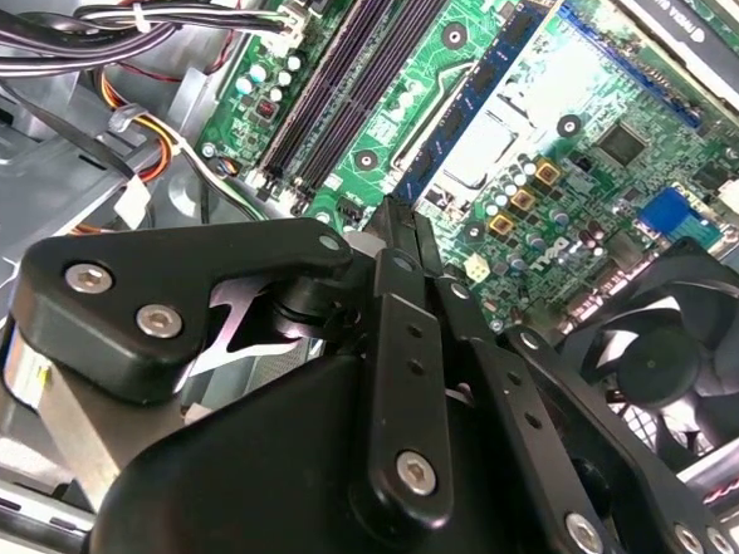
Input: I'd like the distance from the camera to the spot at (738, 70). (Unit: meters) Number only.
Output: 0.173
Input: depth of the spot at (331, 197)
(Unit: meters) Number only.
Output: 0.281
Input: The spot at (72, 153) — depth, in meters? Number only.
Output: 0.203
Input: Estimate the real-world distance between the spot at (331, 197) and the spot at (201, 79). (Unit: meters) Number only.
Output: 0.091
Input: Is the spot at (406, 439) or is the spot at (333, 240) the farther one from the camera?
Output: spot at (333, 240)
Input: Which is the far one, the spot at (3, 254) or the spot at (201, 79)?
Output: spot at (201, 79)
